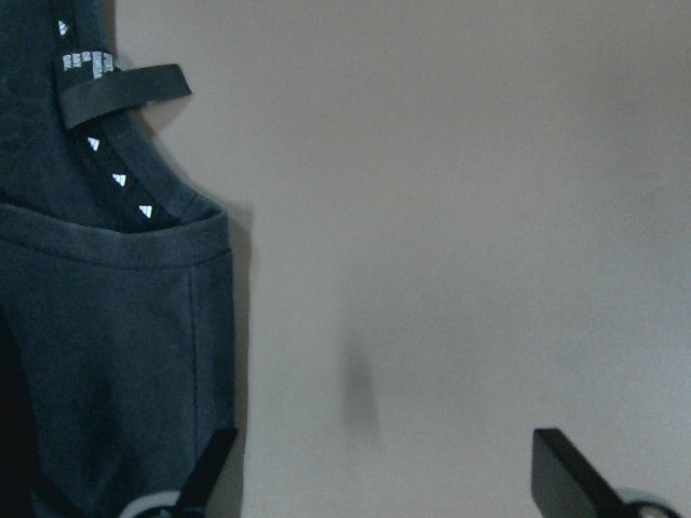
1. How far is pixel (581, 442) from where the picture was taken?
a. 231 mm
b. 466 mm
a. 231 mm
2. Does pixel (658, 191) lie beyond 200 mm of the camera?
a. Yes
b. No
a. Yes
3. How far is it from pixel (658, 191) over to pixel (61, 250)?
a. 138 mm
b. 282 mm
b. 282 mm
